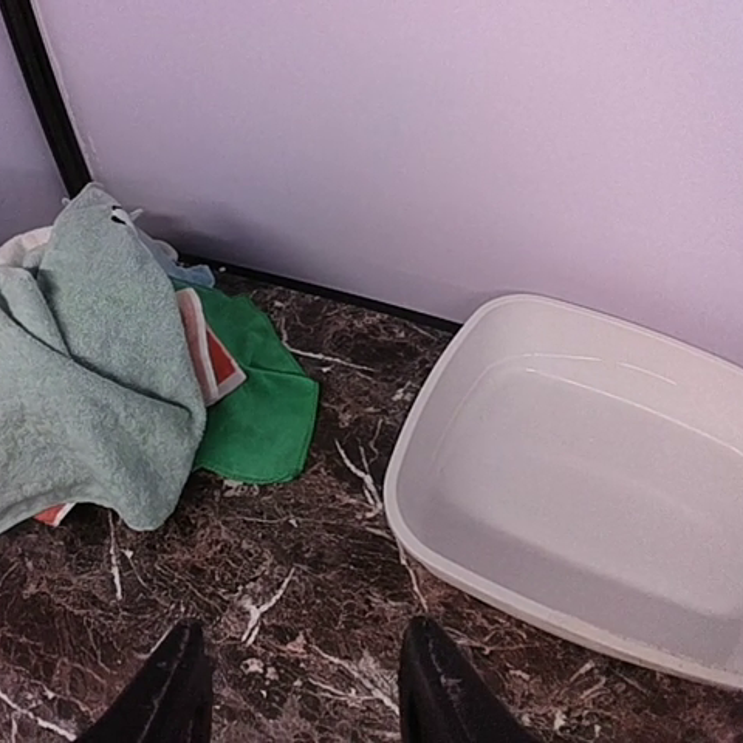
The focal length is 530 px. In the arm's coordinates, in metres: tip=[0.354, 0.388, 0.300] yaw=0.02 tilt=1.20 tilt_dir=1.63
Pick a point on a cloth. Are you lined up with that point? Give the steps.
Cloth: at (78, 401)
Spot straight below the gripper: (349, 735)
Gap right in the image ≈ -0.174 m
Gap up in the image ≈ 0.195 m
Image right, in the arm's axes = (cos(yaw), sin(yaw)) = (cos(0.02), sin(0.02)) = (1.000, 0.020)
Image up, in the arm's axes = (-sin(yaw), cos(yaw)) = (-0.020, 1.000)
Move = gap right × image right + gap up × image up = -0.174 × (1.000, 0.020) + 0.195 × (-0.020, 1.000) = (-0.178, 0.192) m
Goal = tip + move = (0.354, 0.388) + (-0.178, 0.192) = (0.176, 0.580) m
Distance to move = √((-0.178)² + 0.192²) = 0.262 m
Lined up (within 0.02 m)? 0.262 ≥ 0.02, so no
